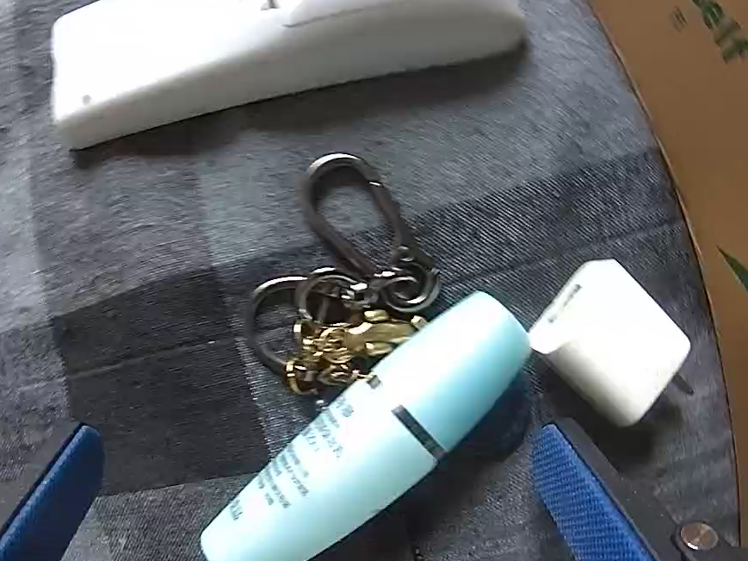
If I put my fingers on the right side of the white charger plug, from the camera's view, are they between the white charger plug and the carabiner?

no

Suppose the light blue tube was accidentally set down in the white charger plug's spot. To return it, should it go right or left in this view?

left

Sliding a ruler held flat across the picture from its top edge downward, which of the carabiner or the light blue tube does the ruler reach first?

the carabiner

